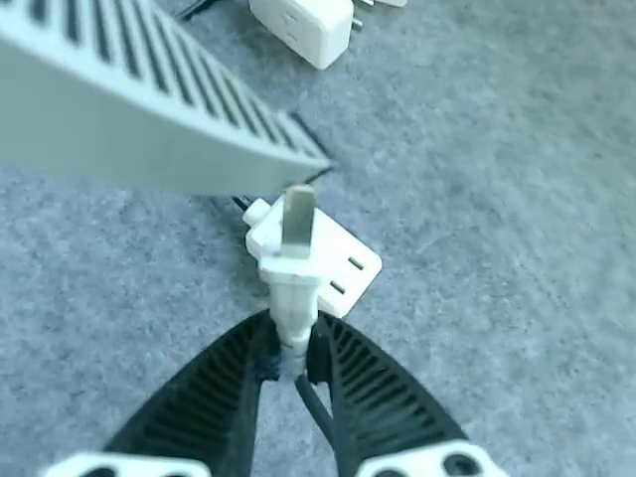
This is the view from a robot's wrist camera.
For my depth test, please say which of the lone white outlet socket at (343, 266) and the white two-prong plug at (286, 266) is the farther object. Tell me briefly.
I think the lone white outlet socket.
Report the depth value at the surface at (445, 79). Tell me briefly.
It's about 0.219 m away.
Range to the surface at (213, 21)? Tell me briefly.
That's 0.210 m.
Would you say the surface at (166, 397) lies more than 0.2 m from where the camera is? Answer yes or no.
no
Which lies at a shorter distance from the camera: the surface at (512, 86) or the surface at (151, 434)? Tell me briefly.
The surface at (151, 434) is nearer.
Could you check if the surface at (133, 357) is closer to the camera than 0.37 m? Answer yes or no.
yes
